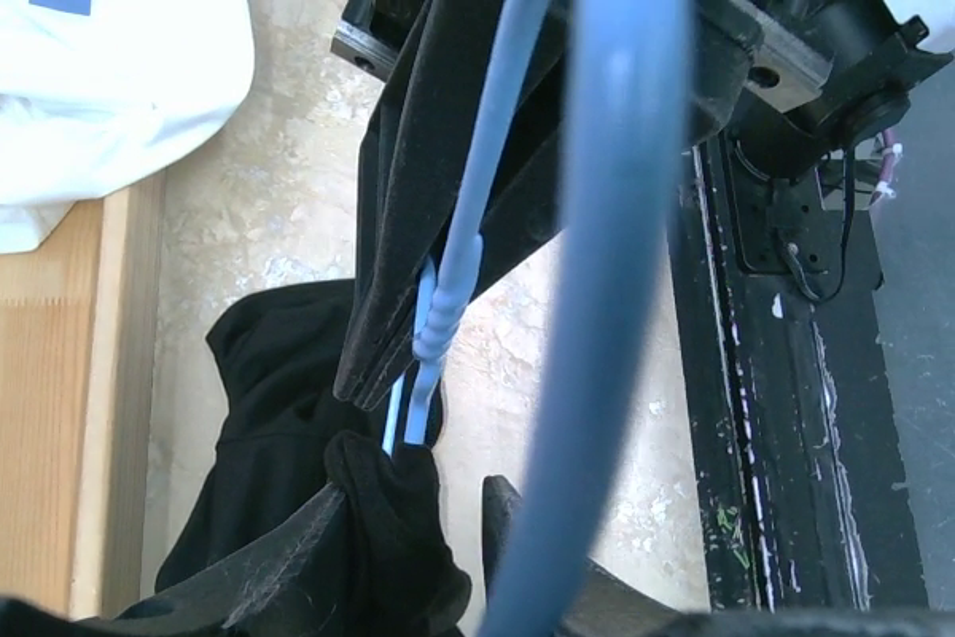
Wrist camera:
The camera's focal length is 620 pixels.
[request] Is the wooden tray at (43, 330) within a radius of 0.1 m around the gripper fingertips? Answer yes or no.
[reply] No
